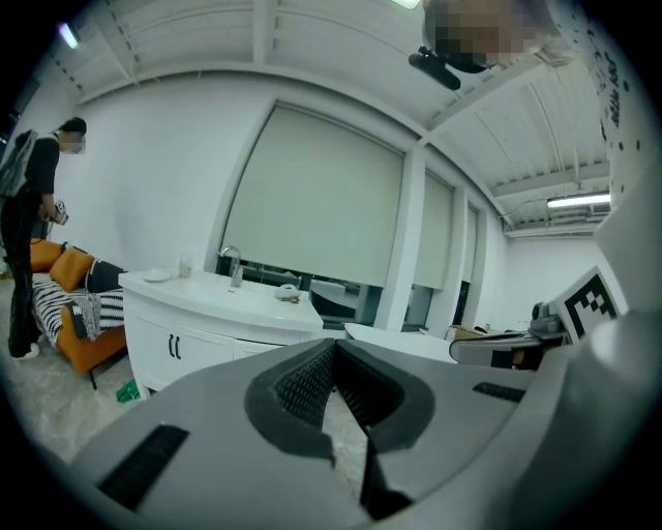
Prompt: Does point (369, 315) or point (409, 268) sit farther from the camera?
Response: Point (369, 315).

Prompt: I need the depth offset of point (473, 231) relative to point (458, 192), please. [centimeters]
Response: About 33 centimeters.

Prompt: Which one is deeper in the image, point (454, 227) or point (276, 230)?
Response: It would be point (454, 227).

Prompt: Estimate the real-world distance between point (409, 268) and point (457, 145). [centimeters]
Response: Roughly 171 centimeters.

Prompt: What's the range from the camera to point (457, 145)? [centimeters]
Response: Point (457, 145) sits about 134 centimeters away.

